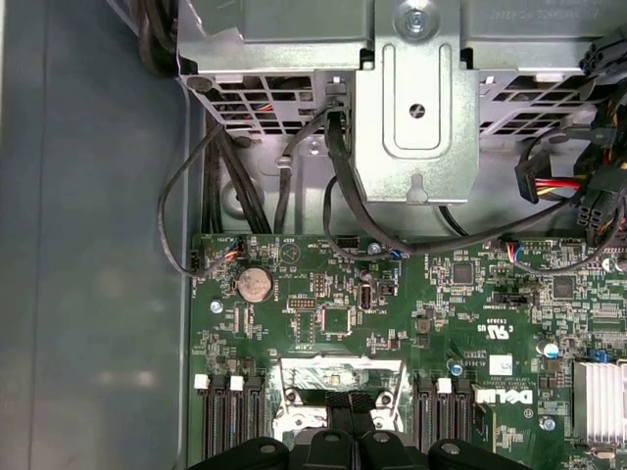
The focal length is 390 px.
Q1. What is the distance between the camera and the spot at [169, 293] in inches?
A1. 8.4in

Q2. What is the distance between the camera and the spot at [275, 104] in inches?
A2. 7.6in

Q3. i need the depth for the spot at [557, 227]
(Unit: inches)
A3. 9.4in

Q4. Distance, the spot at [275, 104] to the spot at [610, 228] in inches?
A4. 7.9in

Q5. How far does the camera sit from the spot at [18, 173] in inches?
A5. 4.1in

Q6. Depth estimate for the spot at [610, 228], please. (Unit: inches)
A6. 8.7in

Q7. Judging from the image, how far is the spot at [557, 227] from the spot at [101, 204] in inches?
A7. 9.8in

